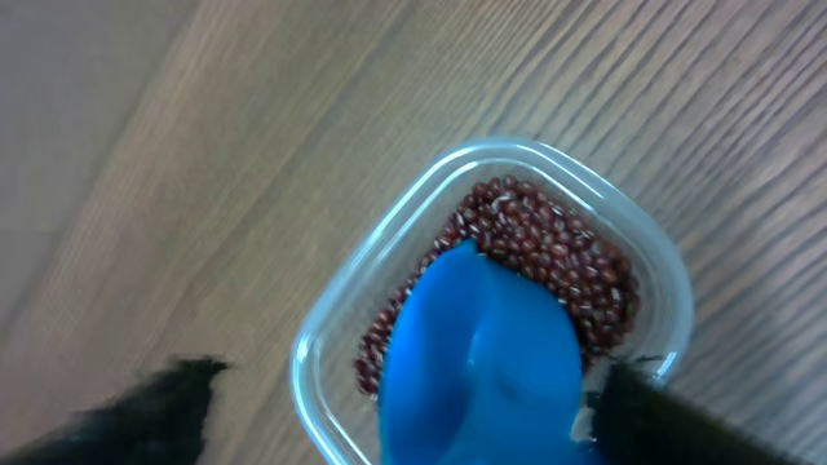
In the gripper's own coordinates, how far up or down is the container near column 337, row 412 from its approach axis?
Down by 8.5 centimetres.
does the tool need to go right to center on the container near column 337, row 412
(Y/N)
N.
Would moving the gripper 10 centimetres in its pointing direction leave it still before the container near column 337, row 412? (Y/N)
N.
